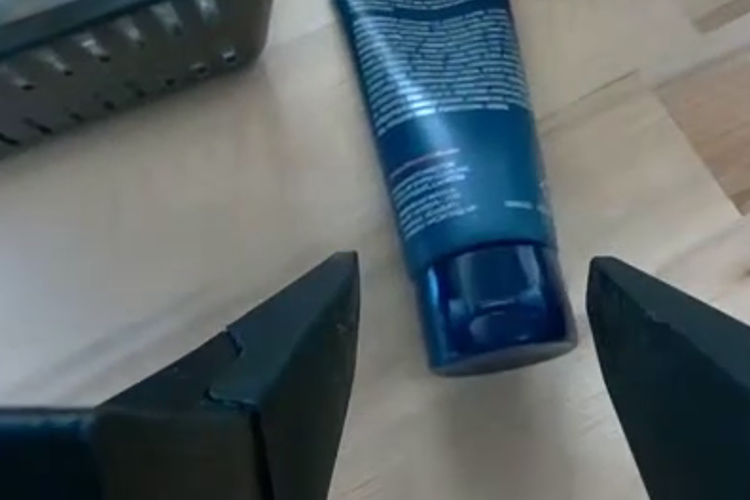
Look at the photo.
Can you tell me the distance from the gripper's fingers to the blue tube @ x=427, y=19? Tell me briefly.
About 7.0 cm.
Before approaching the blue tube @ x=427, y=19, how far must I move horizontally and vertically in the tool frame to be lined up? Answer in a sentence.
The gripper should go 0.8 cm to the left and 4.2 cm up.
